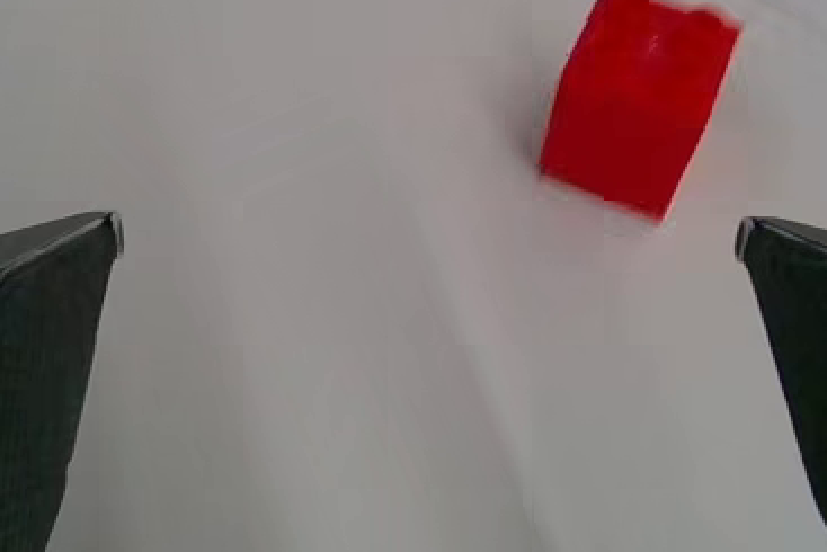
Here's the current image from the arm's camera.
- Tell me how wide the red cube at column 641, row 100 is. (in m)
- About 0.031 m, judging by the image.
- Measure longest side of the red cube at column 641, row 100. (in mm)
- About 46 mm.
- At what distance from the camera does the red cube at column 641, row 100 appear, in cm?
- Somewhere near 18.7 cm.
